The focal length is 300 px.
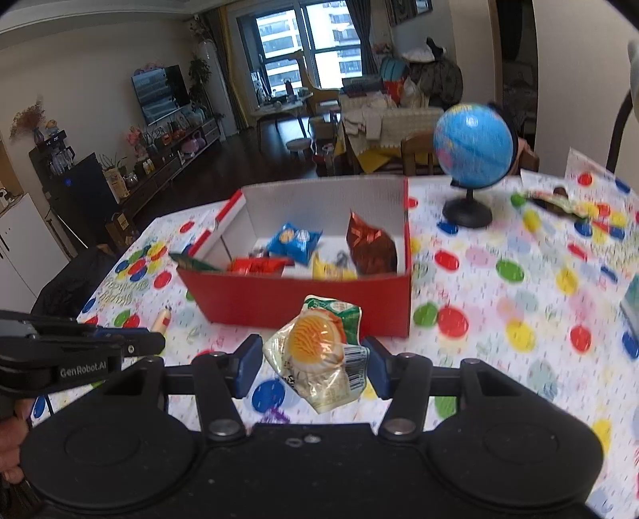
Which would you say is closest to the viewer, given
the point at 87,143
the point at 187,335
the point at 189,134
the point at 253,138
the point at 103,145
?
the point at 187,335

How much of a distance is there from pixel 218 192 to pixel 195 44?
3.089 m

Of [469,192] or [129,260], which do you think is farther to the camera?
[129,260]

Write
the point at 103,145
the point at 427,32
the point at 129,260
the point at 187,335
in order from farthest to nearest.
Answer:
the point at 103,145 → the point at 427,32 → the point at 129,260 → the point at 187,335

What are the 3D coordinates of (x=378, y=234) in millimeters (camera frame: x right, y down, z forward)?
(86, -51, 391)

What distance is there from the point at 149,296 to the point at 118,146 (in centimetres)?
298.4

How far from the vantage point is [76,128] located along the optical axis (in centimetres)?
187.9

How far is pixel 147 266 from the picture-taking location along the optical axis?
56.8 cm

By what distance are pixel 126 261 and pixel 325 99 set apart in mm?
4380

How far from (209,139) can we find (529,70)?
17.010 feet

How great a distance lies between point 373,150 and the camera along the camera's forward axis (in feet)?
6.351

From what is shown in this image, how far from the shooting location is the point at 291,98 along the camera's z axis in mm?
3361

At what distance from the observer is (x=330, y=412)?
28.6 centimetres

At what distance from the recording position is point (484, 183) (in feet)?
1.317

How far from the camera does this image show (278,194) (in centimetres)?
48.1

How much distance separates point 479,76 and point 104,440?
230.2 centimetres

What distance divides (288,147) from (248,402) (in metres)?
2.930

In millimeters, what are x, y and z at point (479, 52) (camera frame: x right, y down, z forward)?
(1111, -1468, 1351)

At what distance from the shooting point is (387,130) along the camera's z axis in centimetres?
177.6

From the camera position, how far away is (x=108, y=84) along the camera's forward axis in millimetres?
2147

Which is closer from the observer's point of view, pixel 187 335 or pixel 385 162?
pixel 187 335

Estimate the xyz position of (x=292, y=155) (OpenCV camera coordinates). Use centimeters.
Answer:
(-23.4, -124.2, 301.7)
